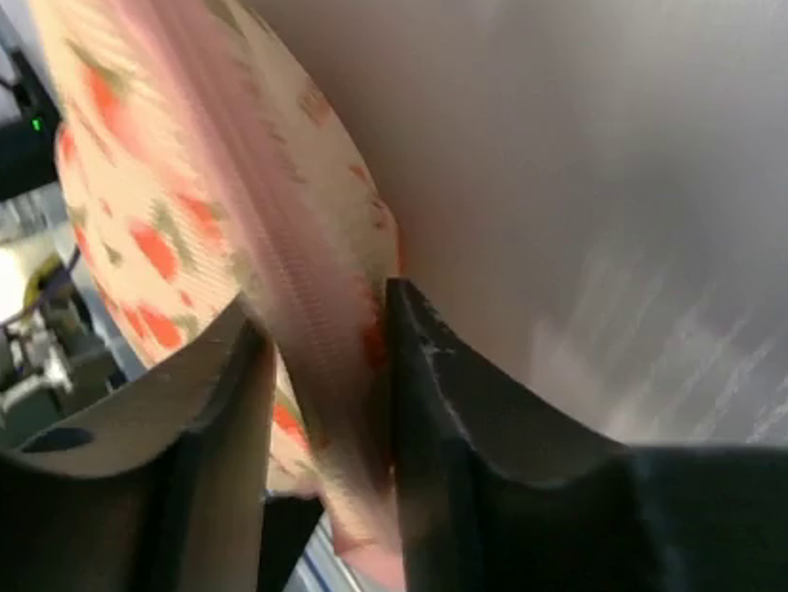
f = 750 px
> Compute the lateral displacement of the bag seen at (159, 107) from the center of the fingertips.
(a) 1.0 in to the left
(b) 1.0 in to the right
(a)
